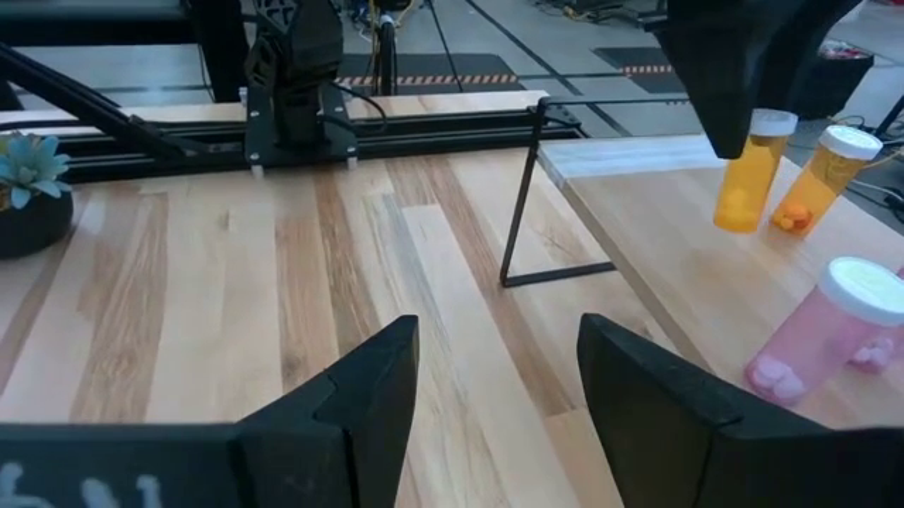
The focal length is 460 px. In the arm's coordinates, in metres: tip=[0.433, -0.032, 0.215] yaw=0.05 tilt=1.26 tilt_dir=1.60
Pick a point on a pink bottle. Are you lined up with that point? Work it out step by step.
Pink bottle: pixel (828, 332)
Where the gripper would land, going straight down: below the picture
Offset right in the picture ≈ 0.123 m
Offset up in the picture ≈ 0.036 m
Picture right, in the arm's axes = (cos(yaw), sin(yaw)) = (cos(0.05), sin(0.05)) = (0.999, 0.050)
Picture up, in the arm's axes = (-sin(yaw), cos(yaw)) = (-0.050, 0.999)
Move = offset right * picture right + offset up * picture up = 0.123 * (0.999, 0.050) + 0.036 * (-0.050, 0.999) = (0.121, 0.042) m
New position = tip + move = (0.433, -0.032) + (0.121, 0.042) = (0.554, 0.010) m
Distance to move = sqrt(0.121^2 + 0.042^2) = 0.128 m
Lined up (within 0.02 m)? 0.128 >= 0.02, so no
